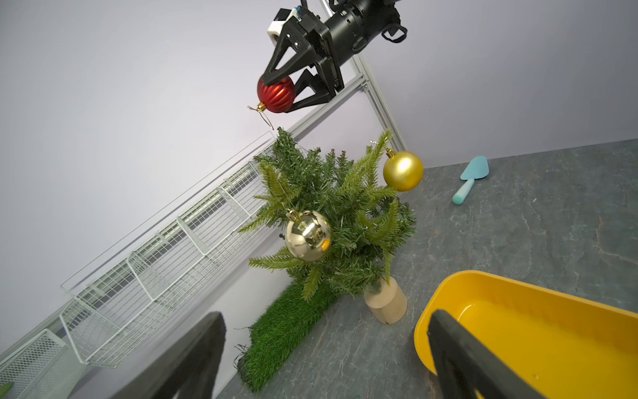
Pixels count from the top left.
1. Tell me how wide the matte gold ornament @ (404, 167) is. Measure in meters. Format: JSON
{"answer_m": 0.056}
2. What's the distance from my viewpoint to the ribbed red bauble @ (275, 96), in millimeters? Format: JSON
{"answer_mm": 320}
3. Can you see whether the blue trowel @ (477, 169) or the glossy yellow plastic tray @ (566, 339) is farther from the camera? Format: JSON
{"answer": "blue trowel"}
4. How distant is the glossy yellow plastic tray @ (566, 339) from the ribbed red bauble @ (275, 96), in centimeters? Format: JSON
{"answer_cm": 48.3}
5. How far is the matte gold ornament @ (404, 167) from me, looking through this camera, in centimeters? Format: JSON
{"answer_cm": 31.9}
